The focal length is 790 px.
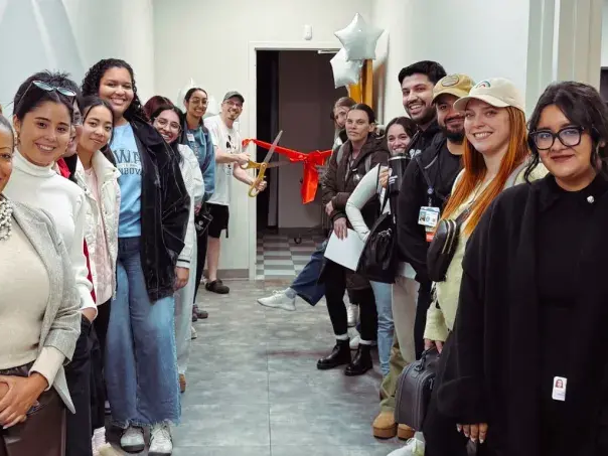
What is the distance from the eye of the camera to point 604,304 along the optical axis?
1.74m

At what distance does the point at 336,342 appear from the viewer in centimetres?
470

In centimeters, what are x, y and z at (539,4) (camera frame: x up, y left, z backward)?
(85, -90, -305)

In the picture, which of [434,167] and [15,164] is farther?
[434,167]

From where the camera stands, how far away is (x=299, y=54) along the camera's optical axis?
36.0 feet

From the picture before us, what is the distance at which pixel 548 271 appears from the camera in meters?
1.81

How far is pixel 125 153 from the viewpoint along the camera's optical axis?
10.5ft

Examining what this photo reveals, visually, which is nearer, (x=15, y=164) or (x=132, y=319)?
(x=15, y=164)

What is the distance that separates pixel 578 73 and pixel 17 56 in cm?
206

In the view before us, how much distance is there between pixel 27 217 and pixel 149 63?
527 centimetres

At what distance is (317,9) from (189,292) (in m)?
4.37

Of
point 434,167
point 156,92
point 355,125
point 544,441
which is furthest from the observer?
point 156,92

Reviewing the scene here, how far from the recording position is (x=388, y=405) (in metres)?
3.61

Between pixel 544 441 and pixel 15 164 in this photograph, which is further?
pixel 15 164

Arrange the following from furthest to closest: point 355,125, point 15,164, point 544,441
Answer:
point 355,125 → point 15,164 → point 544,441

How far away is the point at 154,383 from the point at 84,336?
1073 millimetres

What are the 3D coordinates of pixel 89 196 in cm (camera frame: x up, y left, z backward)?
(11, 76, -278)

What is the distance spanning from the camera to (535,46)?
3068 millimetres

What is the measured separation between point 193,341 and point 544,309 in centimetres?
363

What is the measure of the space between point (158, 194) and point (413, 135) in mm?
1284

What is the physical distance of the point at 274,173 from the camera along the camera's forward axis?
440 inches

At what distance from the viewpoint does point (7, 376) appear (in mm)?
1834

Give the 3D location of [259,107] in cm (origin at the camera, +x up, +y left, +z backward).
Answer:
(169, 63, -1102)
